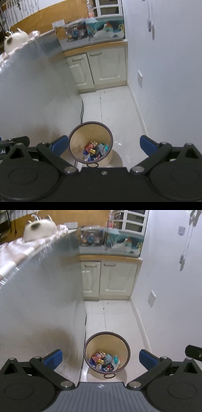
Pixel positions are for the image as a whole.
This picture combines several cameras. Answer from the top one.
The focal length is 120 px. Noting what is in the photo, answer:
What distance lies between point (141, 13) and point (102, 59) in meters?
0.618

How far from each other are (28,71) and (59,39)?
1.098 m

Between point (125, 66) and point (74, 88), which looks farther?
point (125, 66)

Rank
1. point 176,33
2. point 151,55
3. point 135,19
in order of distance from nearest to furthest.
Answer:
point 176,33, point 151,55, point 135,19

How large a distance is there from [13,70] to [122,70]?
980 millimetres

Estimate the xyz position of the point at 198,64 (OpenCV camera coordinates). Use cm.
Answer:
(24.2, -9.6, 20.4)

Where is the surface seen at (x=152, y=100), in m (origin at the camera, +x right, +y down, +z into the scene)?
(0.286, -0.006, 0.606)

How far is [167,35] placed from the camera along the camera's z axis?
304 mm

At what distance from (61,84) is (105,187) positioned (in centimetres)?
78.2

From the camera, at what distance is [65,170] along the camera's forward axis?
5.2 centimetres

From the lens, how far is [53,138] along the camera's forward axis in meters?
0.538

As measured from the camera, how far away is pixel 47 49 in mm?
615

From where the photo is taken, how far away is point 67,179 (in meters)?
0.046

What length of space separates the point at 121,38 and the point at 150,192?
1.086 metres

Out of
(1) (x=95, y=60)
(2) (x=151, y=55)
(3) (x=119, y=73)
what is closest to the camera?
(2) (x=151, y=55)

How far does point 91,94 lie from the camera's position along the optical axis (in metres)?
1.267

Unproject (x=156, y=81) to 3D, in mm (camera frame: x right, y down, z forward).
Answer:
(267, -96, 511)

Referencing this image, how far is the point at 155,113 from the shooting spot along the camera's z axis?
586 mm

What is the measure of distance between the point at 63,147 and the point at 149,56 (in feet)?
1.897

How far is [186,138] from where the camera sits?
28.9cm

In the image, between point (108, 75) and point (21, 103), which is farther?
point (108, 75)

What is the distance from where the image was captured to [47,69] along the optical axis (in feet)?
1.981

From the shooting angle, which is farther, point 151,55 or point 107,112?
point 107,112
